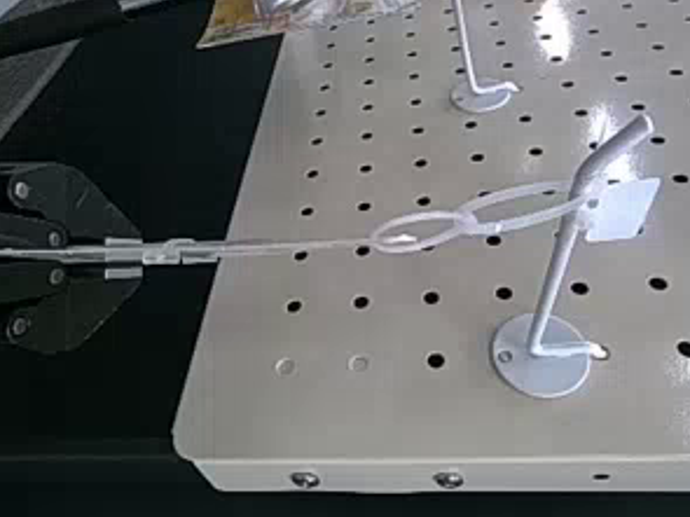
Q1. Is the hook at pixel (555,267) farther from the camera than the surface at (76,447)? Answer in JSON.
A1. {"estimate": false}

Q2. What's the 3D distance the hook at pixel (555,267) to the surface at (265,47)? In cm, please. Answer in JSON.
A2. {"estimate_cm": 34.0}

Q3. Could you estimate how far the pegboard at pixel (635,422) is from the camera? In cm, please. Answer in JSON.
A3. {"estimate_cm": 16.4}

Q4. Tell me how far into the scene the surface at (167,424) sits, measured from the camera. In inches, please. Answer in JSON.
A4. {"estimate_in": 7.6}

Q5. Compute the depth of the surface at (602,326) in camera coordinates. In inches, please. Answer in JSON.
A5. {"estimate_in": 7.4}

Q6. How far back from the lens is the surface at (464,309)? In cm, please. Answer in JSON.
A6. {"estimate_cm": 20.2}

